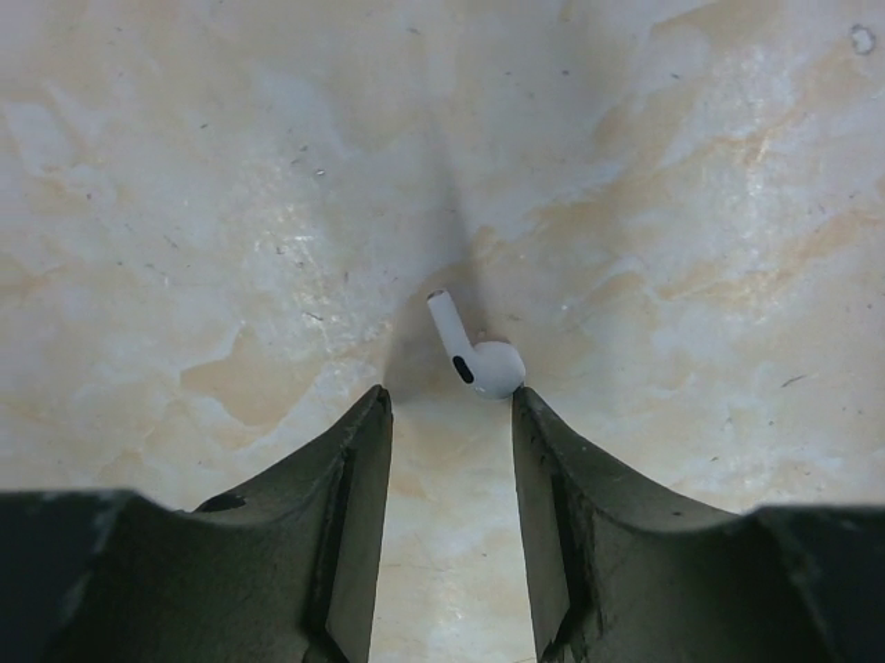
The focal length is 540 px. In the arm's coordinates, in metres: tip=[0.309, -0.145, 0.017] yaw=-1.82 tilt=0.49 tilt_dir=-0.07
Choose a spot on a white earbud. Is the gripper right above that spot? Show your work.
White earbud: at (490, 366)
Where the gripper would land: (454, 395)
Offset right in the image: about 0.011 m
Offset up in the image: about 0.011 m
Image right, in the arm's axes = (cos(yaw), sin(yaw)) = (cos(-1.82), sin(-1.82)) = (-0.247, -0.969)
Image up, in the arm's axes = (-sin(yaw), cos(yaw)) = (0.969, -0.247)
Move = offset right * image right + offset up * image up = 0.011 * (-0.247, -0.969) + 0.011 * (0.969, -0.247) = (0.008, -0.013) m
Goal = tip + move = (0.309, -0.145) + (0.008, -0.013) = (0.317, -0.158) m
Distance to move = sqrt(0.008^2 + (-0.013)^2) = 0.015 m
Lined up (within 0.02 m)? 0.015 < 0.02, so yes
